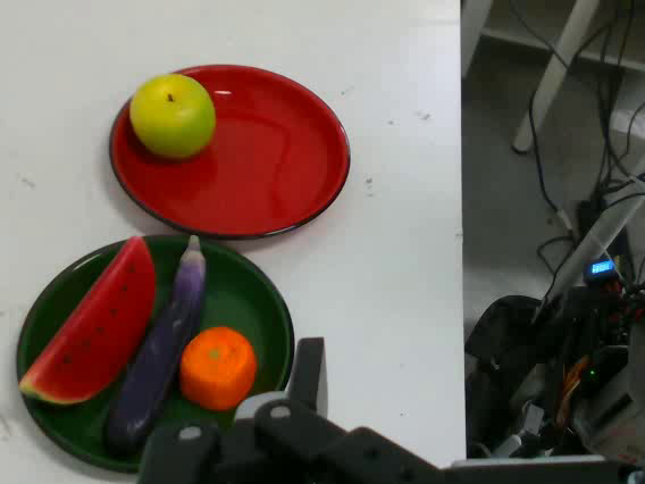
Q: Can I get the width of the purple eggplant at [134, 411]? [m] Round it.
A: 0.03
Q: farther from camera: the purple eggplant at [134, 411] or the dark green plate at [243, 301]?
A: dark green plate
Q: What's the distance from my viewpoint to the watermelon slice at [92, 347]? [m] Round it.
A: 0.55
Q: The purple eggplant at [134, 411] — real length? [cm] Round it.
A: 18
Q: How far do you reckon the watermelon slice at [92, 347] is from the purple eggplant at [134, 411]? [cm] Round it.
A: 6
